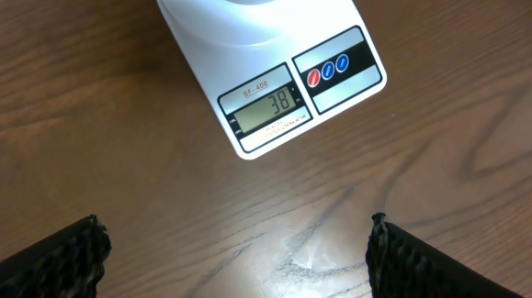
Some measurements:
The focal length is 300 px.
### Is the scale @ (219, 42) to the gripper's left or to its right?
left

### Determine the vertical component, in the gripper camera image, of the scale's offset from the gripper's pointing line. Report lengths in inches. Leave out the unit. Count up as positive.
1.3

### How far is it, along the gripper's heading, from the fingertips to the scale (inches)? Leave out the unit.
6.8

